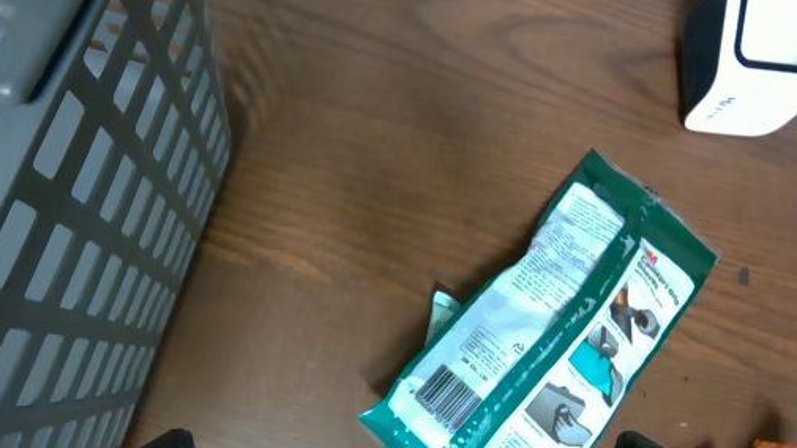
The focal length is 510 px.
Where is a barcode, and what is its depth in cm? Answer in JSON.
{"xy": [445, 395], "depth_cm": 33.9}
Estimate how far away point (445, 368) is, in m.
0.34
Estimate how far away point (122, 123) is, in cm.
18.5
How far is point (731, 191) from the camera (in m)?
0.45
